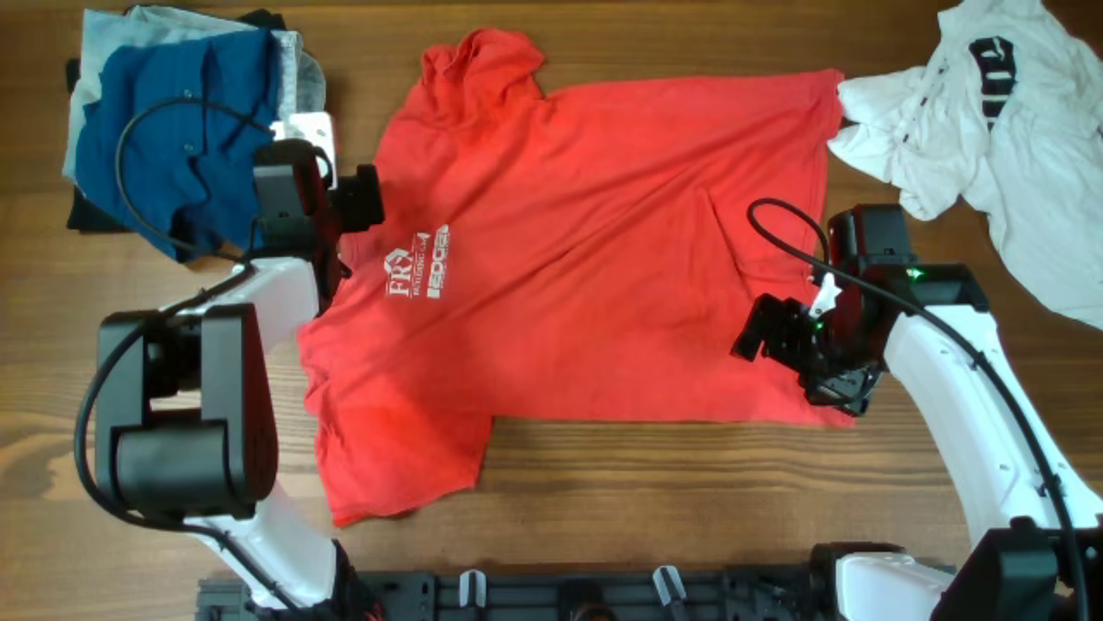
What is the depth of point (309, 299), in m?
0.673
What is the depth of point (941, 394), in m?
0.514
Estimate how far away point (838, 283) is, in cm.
68.7
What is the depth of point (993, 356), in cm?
51.8
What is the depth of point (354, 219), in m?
0.864
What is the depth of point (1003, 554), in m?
0.406
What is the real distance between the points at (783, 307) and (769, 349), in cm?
4.6
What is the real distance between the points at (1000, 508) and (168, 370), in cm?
51.4
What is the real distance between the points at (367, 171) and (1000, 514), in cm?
67.6
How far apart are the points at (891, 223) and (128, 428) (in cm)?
58.4
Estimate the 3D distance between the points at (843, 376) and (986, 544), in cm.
32.8
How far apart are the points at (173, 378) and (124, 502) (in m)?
0.084
